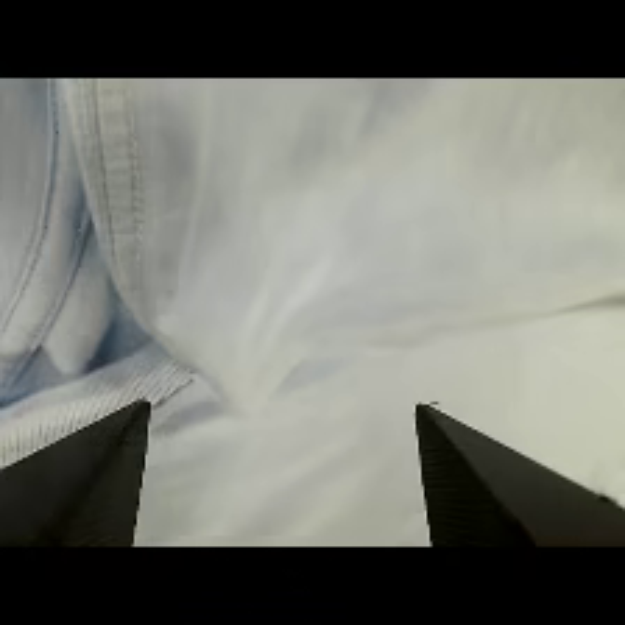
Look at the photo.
Along the camera's viewing axis, the spot at pixel 294,439 is 10 inches out.
Along the camera's viewing axis, the spot at pixel 350,475 is 11 inches out.
Along the camera's viewing axis, the spot at pixel 305,350 is 9 inches out.
Along the camera's viewing axis, the spot at pixel 227,405 is 9 inches out.
Along the camera's viewing axis, the spot at pixel 249,252 is 8 inches out.
Along the camera's viewing axis, the spot at pixel 489,397 is 11 inches out.
From the viewpoint of this photo, the spot at pixel 417,238 is 9 inches away.
